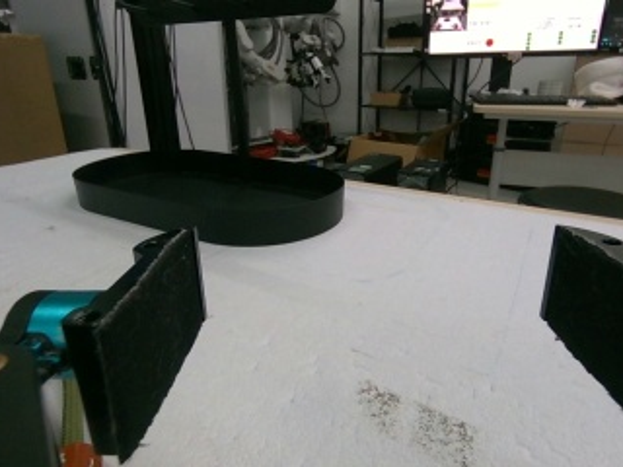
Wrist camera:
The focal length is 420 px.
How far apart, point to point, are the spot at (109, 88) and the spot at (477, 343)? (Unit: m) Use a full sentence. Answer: The distance of the spot at (109, 88) from the spot at (477, 343) is about 2.27 metres.
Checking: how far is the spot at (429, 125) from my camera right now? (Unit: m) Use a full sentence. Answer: Relative to the camera, the spot at (429, 125) sits at a depth of 3.17 metres.
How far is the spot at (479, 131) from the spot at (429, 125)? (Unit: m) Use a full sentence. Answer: The distance of the spot at (479, 131) from the spot at (429, 125) is about 0.62 metres.
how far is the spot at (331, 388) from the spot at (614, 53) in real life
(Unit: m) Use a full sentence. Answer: The spot at (614, 53) and the spot at (331, 388) sit about 1.77 metres from each other.
